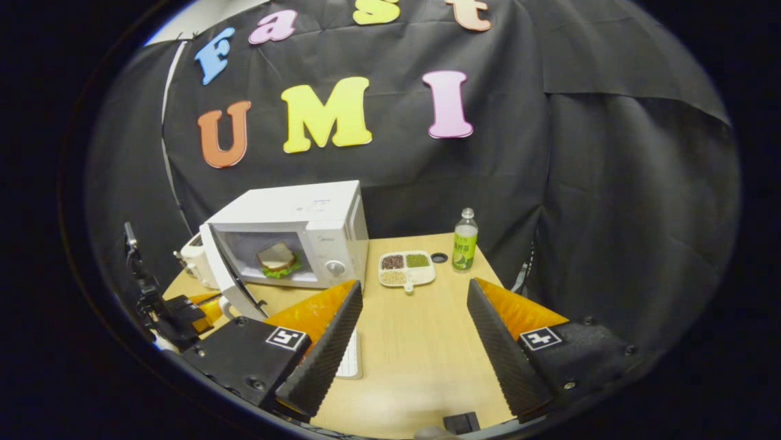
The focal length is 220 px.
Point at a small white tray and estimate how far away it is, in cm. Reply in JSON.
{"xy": [419, 274], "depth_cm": 57.8}
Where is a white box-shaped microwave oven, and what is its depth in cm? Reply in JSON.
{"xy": [306, 215], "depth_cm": 44.7}
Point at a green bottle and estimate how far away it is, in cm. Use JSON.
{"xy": [465, 228], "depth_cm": 54.1}
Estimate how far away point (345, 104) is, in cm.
75.5
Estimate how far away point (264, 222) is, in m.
0.417
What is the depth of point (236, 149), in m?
0.708
